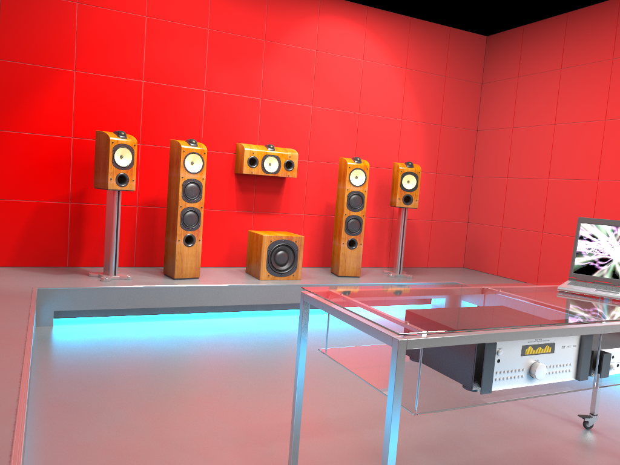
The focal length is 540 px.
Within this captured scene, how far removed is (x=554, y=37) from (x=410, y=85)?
1.36 metres

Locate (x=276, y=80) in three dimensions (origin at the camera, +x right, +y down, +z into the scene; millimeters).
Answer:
(-298, -1344, 4758)

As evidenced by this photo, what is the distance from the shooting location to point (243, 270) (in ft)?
15.3

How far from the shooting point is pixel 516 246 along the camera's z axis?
528 cm

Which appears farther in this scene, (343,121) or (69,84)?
(343,121)

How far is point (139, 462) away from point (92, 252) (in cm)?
268

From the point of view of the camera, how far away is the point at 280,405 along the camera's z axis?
8.17ft

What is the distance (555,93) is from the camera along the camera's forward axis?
4.93 m

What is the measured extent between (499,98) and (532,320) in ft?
14.9

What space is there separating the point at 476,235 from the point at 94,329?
3984 millimetres

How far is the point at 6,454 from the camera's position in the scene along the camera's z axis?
1.43 metres

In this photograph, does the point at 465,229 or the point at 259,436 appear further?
the point at 465,229

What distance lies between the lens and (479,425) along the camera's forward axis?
243cm

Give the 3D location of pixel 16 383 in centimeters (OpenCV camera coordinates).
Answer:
(-104, 53, 190)

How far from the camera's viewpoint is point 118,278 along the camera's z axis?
12.7 feet

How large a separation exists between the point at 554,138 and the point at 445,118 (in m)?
1.12

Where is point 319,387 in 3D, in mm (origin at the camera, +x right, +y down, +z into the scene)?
(48, 793, 2751)

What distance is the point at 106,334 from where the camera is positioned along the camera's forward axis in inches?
132

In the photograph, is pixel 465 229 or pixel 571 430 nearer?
pixel 571 430

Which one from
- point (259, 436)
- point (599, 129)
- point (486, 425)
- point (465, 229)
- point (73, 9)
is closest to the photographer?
point (259, 436)

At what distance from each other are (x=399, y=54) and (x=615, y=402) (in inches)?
145

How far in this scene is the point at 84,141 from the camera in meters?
4.13

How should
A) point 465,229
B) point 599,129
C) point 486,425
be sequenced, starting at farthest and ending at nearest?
point 465,229 → point 599,129 → point 486,425
